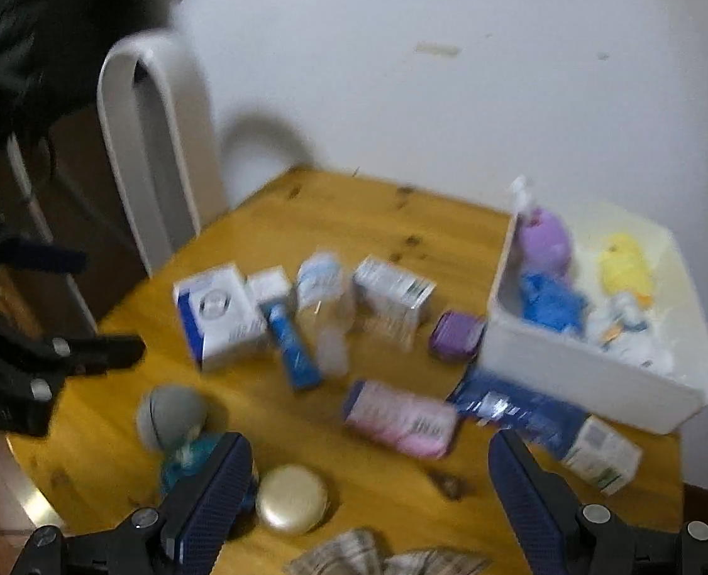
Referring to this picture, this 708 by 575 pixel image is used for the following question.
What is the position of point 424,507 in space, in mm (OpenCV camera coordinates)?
(53, 168, 261)

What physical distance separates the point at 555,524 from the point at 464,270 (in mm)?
436

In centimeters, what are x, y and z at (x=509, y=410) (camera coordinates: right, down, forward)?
(12.7, 9.9, 28.8)

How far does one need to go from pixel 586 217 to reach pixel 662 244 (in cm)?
12.8

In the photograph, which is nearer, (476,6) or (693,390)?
(693,390)

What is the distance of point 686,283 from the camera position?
1.122ft

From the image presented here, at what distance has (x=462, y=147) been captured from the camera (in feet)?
1.904

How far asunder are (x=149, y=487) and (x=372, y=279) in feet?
0.979

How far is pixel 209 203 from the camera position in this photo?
0.555 meters

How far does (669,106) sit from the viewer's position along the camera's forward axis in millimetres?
374

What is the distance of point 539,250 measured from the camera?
1.374 feet

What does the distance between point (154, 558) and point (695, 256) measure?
73.7 cm

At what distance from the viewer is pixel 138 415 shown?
29.0 centimetres

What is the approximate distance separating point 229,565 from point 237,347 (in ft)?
0.648

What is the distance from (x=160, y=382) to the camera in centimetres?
35.0

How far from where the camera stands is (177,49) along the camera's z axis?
16.81 inches

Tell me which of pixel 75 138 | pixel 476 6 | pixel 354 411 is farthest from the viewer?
pixel 75 138

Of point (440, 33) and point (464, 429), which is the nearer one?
point (464, 429)

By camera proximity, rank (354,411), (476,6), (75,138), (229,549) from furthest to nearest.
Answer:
1. (75,138)
2. (476,6)
3. (354,411)
4. (229,549)

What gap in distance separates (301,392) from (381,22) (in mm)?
549

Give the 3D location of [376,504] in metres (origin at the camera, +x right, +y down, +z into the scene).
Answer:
(0.017, 0.165, 0.265)

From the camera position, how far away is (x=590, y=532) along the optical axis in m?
0.057
